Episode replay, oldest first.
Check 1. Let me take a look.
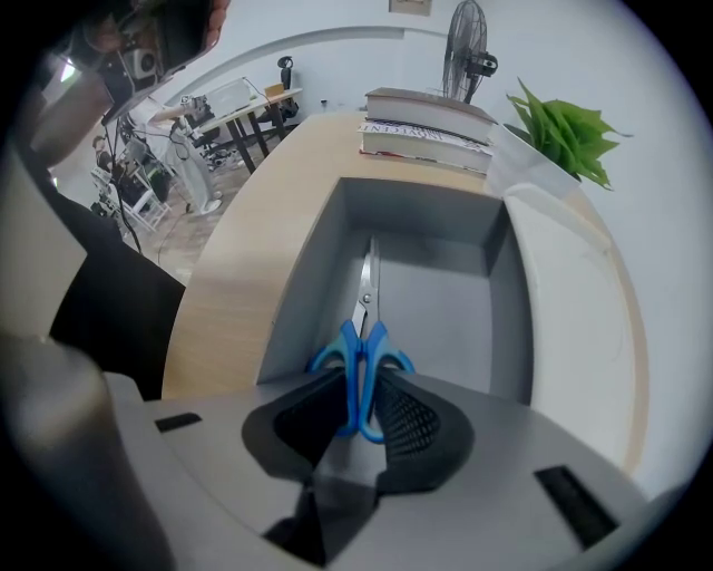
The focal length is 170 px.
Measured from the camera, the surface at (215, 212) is 1.24 meters away.
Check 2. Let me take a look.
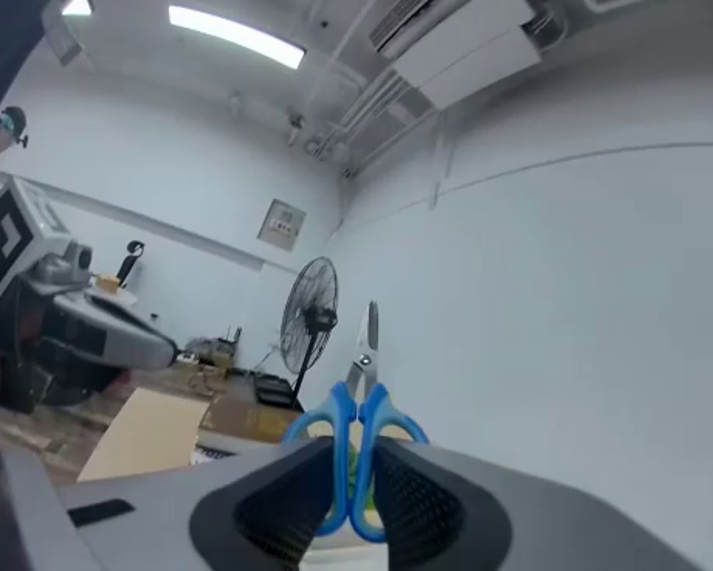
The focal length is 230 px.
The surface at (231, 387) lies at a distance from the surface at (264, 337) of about 0.73 meters.
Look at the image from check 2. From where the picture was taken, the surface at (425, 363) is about 1.12 meters away.
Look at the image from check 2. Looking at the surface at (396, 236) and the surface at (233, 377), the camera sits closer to the surface at (396, 236).
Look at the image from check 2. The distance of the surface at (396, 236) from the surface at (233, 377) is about 2.24 meters.
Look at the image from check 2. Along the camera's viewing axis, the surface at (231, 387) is 2.08 meters out.
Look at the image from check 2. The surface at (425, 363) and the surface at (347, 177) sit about 2.71 meters from each other.
